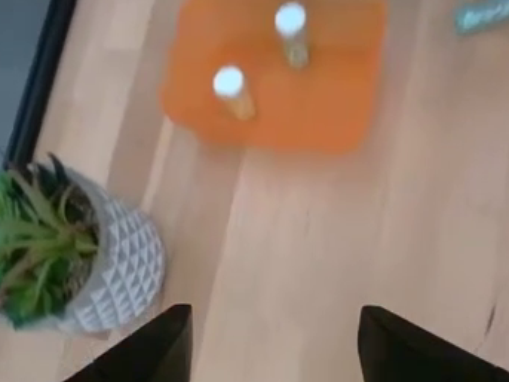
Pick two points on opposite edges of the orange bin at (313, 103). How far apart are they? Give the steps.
True size ≈ 19.8 cm
Edge pixels: (169, 60), (379, 76)
Apparent size = √((379 − 169)² + (76 − 60)²) = 211 px
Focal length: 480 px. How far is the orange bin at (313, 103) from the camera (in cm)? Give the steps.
Distance = focal length × true size / apparent size = 480 × 19.8 / 211 = 45.0 cm
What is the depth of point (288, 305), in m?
0.436
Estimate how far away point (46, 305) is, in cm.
35.1
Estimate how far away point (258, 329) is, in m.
0.439
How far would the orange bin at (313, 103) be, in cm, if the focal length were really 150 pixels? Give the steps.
Distance = focal length × true size / apparent size = 150 × 19.8 / 211 = 14.1 cm
